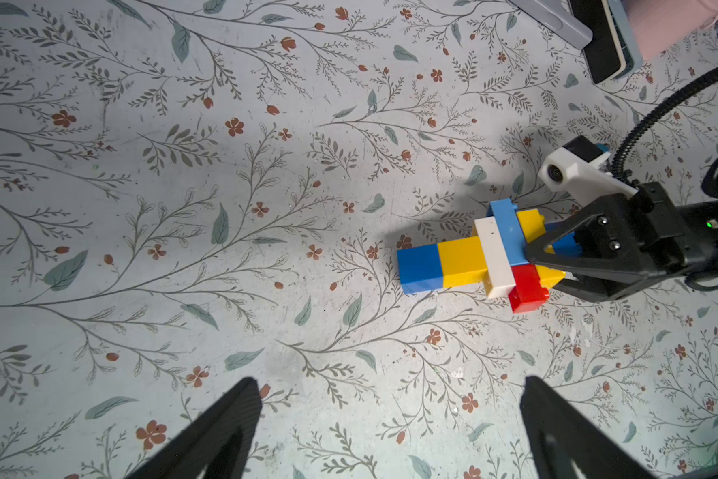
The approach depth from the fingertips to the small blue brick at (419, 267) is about 146 mm.
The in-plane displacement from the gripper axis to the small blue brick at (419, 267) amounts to 29 mm to the right and 47 mm down.
